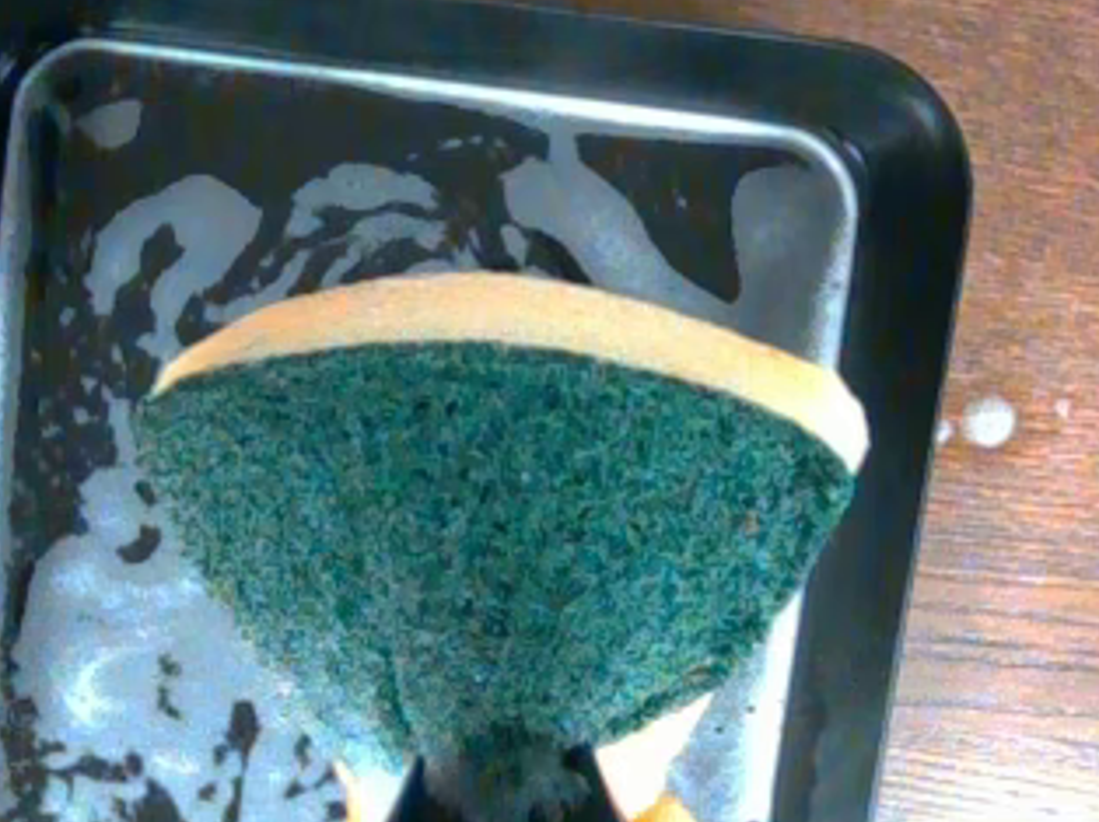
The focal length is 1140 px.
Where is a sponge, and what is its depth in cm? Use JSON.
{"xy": [502, 473], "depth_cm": 8.9}
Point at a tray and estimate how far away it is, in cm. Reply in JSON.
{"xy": [176, 141], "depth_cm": 22.7}
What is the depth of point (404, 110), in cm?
22.7
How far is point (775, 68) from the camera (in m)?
0.21
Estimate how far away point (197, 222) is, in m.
0.23
